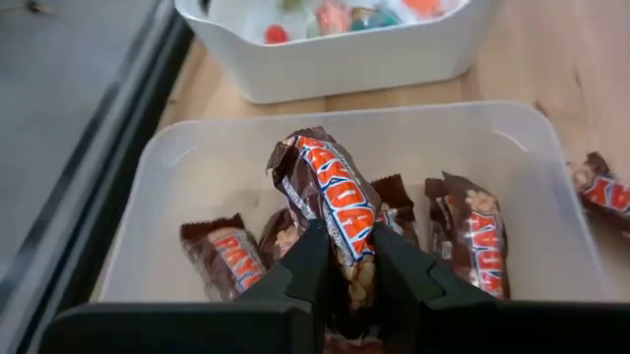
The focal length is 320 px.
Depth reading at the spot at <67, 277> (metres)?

approximately 0.192 m

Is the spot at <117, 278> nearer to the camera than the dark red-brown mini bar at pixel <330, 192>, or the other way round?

the dark red-brown mini bar at pixel <330, 192>

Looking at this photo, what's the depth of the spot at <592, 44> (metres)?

approximately 0.226 m

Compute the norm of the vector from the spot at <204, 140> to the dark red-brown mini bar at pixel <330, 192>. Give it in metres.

approximately 0.096 m

